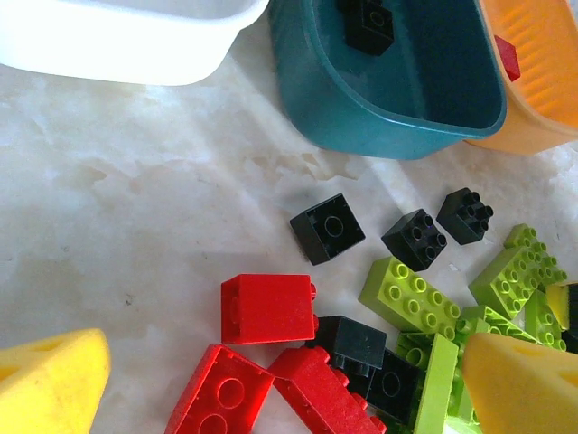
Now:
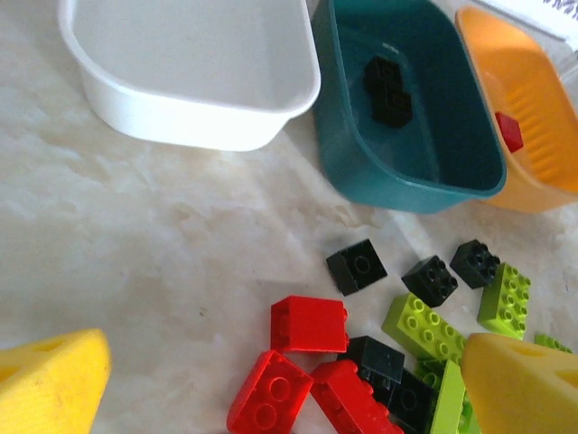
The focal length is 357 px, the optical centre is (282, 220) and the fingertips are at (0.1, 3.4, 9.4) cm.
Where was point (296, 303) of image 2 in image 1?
[249, 283]
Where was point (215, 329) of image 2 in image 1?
[147, 320]
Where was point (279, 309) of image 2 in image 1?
[230, 289]
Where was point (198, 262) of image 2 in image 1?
[120, 235]
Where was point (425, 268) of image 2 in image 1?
[410, 226]
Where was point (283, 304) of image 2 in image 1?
[233, 283]
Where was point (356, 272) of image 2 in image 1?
[326, 236]
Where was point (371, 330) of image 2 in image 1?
[346, 303]
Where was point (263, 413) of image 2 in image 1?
[209, 426]
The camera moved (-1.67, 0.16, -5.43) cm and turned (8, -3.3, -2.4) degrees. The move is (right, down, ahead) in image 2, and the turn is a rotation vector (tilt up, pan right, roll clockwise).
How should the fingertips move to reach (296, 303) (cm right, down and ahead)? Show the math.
In image 1: (249, 283)
Lens distortion: small
Corrected for the turn = (249, 283) rotated by (-8, 3.3, 2.4) degrees = (265, 335)
Shift in y = 335 - 303 = 32 px
Pixels from centre = 335 - 220 = 115 px
Depth = (focal length * move down - pixels from centre * move ahead) / shift = (357 * 0.16 - 115 * (-5.43)) / 32 = (57.12 - (-624.45)) / 32 = 681.57 / 32 = 21.3 cm
Right of the camera = (x - centre x) * depth / focal length = (296 - 282) * 21.3 / 357 = 0.8 cm
Down from the camera = (y - centre y) * depth / focal length = (303 - 220) * 21.3 / 357 = 5.0 cm
Offset = (right, down, depth) - fingertips = (0.8, 5.0, 21.3) - (0.1, 3.4, 9.4) = (0.7, 1.6, 11.9) cm
Between the fingers? no
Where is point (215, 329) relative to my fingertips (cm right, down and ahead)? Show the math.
In image 1: (147, 320)
Lens distortion: small
Corrected for the turn = (147, 320) rotated by (-8, 3.3, 2.4) degrees = (159, 368)
Shift in x = 159 - 215 = -56 px
Pixels from centre = 159 - 282 = -123 px
Depth = (focal length * move right - pixels from centre * move ahead) / shift = (357 * (-1.67) - (-123) * (-5.43)) / (-56) = (-596.19 - 667.89) / (-56) = -1264.08 / (-56) = 22.6 cm
Right of the camera = (x - centre x) * depth / focal length = (215 - 282) * 22.6 / 357 = -4.2 cm
Down from the camera = (y - centre y) * depth / focal length = (329 - 220) * 22.6 / 357 = 6.9 cm
Offset = (right, down, depth) - fingertips = (-4.2, 6.9, 22.6) - (0.1, 3.4, 9.4) = (-4.3, 3.5, 13.2) cm
Between the fingers? no
